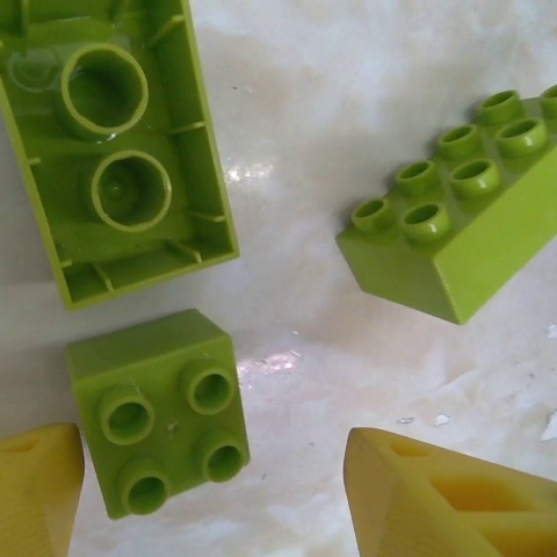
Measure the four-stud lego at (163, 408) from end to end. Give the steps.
Actual size ≈ 3.5 cm
Opposite edges: (139, 324), (187, 489)
Size in pixels = √((187 - 139)² + (489 - 324)²) = 172 px
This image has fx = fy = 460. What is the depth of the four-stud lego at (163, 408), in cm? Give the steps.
Depth = focal length · actual size / size in pixels = 460 · 3.5 / 172 = 9.4 cm
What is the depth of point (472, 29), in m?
0.120
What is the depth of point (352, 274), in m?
0.122
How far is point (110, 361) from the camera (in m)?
0.088
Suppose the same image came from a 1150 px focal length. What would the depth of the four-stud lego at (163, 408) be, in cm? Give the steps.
Depth = focal length · actual size / size in pixels = 1150 · 3.5 / 172 = 23.4 cm
